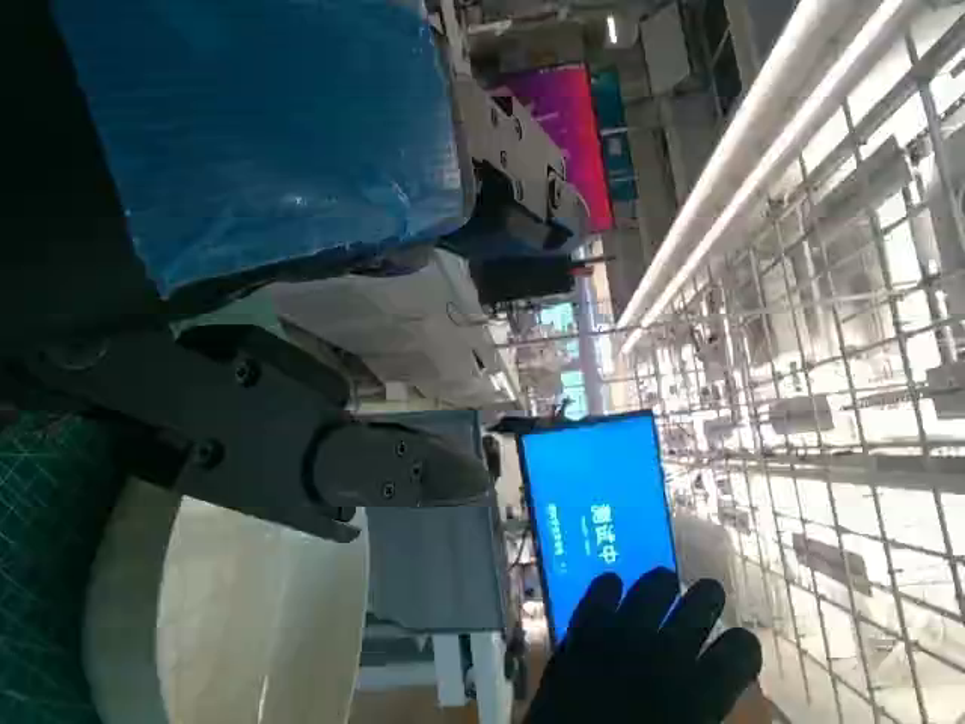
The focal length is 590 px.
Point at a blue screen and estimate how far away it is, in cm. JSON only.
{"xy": [596, 513], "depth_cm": 145.3}
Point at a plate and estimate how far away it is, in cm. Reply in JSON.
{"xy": [226, 617], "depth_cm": 35.0}
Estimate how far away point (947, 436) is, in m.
2.996
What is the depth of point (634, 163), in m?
5.088
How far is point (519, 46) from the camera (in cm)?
492.2
